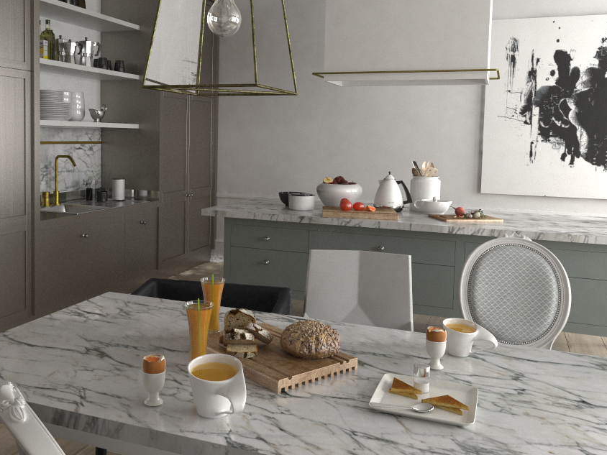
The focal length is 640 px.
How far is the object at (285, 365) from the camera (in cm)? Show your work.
Edges: (208, 335), (357, 363)
Real span ≈ 39.1 cm
Apparent span = √((357 − 208)² + (363 − 335)²) = 152 px
Depth = focal length × real span ÷ apparent span = 640 × 39.1 ÷ 152 = 164.6 cm
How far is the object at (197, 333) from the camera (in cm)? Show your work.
Edges: (197, 299), (203, 355)
Real span ≈ 13.7 cm
Apparent span = √((203 − 197)² + (355 − 299)²) = 56 px
Depth = focal length × real span ÷ apparent span = 640 × 13.7 ÷ 56 = 156.6 cm
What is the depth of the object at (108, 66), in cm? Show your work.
Edges: (92, 61), (124, 66)
Real span ≈ 24.0 cm
Apparent span = √((124 − 92)² + (66 − 61)²) = 32 px
Depth = focal length × real span ÷ apparent span = 640 × 24.0 ÷ 32 = 480.0 cm
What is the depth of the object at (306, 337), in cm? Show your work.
Edges: (280, 336), (340, 342)
Real span ≈ 15.3 cm
Apparent span = √((340 − 280)² + (342 − 336)²) = 60 px
Depth = focal length × real span ÷ apparent span = 640 × 15.3 ÷ 60 = 163.2 cm
